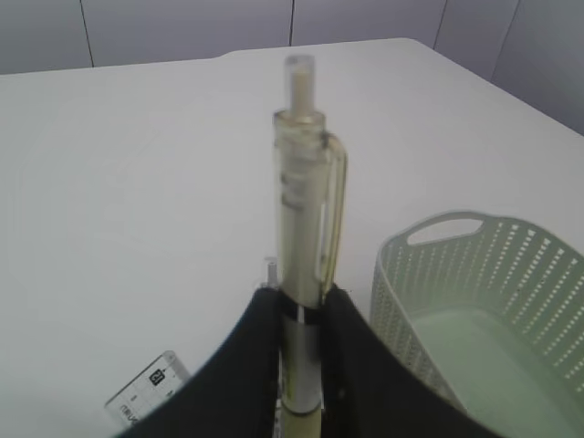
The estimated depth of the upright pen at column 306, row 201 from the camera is 9.4 centimetres.
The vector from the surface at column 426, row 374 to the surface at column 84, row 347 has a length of 23.6 centimetres.
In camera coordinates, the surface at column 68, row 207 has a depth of 44.0 centimetres.
